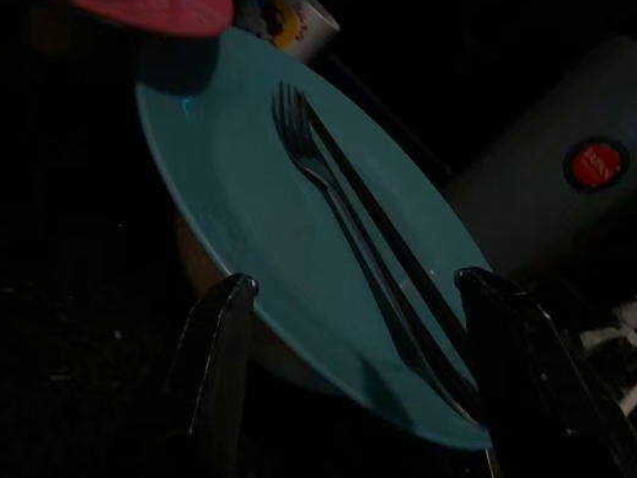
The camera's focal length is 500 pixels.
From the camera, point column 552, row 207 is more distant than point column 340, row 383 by 12 inches.
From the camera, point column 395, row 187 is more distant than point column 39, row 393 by 6 inches.
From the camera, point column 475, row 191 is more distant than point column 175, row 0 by 11 inches.
